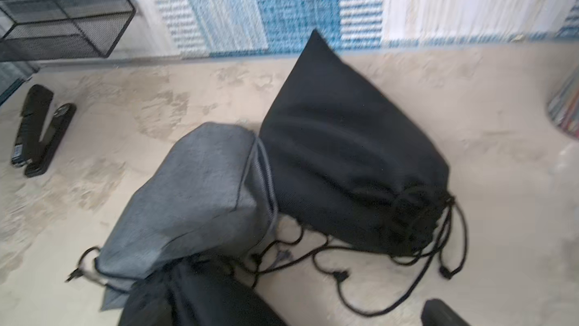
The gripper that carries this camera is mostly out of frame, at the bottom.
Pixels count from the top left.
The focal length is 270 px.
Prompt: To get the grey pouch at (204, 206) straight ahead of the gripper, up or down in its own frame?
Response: down

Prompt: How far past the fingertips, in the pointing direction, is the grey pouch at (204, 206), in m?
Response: 0.174

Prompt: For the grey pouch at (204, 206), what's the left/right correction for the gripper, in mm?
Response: left by 98

